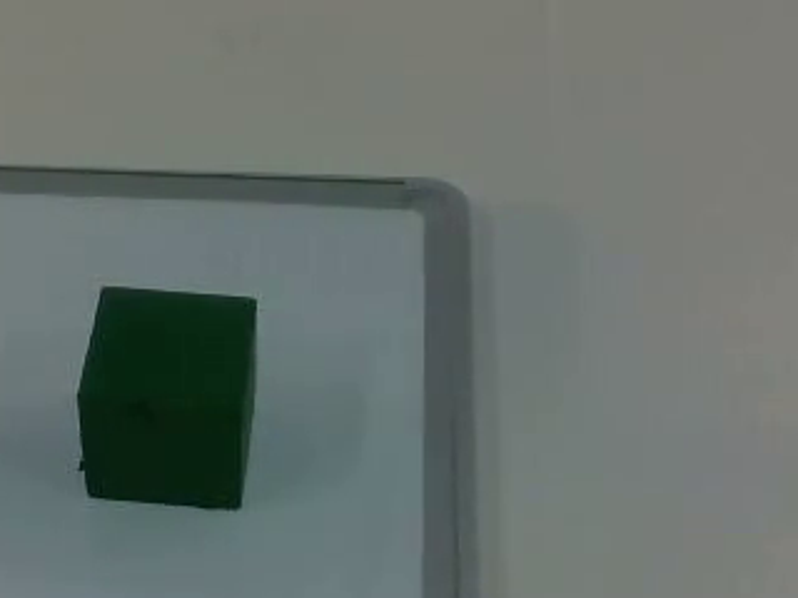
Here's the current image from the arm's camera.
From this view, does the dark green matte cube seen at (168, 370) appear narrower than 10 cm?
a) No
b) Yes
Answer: b)
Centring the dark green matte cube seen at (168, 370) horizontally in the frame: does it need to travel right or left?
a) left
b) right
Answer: b)
